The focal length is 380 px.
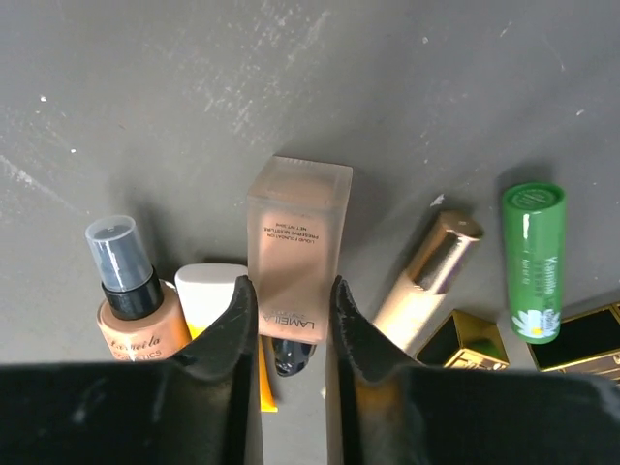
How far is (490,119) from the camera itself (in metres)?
0.13

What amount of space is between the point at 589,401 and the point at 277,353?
0.473 feet

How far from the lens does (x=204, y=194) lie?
0.520 feet

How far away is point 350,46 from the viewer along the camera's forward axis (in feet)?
0.39

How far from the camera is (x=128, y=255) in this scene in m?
0.15

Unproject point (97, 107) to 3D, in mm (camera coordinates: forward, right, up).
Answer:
(143, -81, 49)

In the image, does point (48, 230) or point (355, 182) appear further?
point (48, 230)

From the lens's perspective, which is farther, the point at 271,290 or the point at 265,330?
the point at 271,290

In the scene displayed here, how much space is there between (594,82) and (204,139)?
0.13 m

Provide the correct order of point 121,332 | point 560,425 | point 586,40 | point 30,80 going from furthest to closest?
point 121,332, point 30,80, point 586,40, point 560,425

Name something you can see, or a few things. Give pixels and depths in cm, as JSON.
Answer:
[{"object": "white-capped orange tube", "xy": [211, 288], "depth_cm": 16.5}, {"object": "gold-capped tube", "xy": [430, 272], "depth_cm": 14.5}, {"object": "green stick", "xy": [532, 261], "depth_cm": 13.6}, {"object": "tan spray bottle", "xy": [132, 302], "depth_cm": 16.3}, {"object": "peach foundation bottle", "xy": [295, 227], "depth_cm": 12.2}]

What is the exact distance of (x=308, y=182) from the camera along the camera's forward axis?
12.9cm

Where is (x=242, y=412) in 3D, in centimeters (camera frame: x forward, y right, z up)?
(7.5, -1.3, -3.5)

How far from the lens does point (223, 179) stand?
15.3 centimetres

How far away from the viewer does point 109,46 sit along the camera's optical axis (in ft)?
0.42

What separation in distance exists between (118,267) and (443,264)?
0.13m

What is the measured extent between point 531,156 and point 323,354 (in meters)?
0.14

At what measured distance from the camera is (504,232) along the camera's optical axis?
0.489ft
